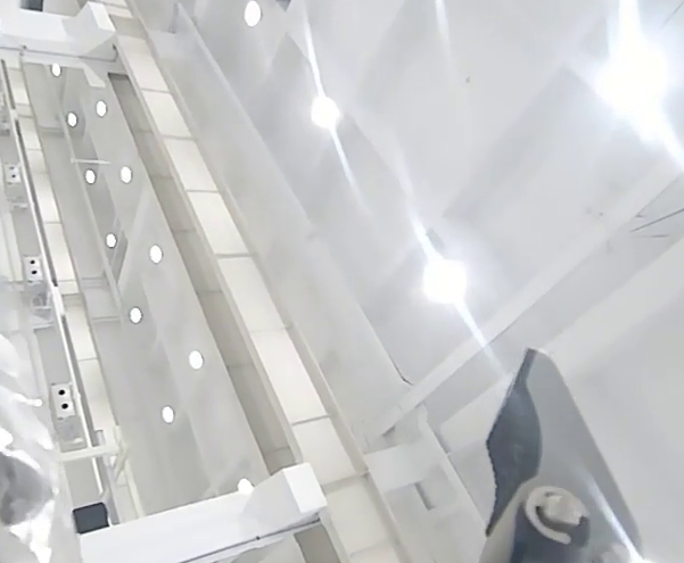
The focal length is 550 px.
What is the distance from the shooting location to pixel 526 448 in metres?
0.101

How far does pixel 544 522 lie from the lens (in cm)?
8.4

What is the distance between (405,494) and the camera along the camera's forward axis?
5302 millimetres

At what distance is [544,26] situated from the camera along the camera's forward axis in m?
4.095

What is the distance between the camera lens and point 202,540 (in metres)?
5.024

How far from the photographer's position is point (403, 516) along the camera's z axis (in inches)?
206.88

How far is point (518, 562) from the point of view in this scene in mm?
80
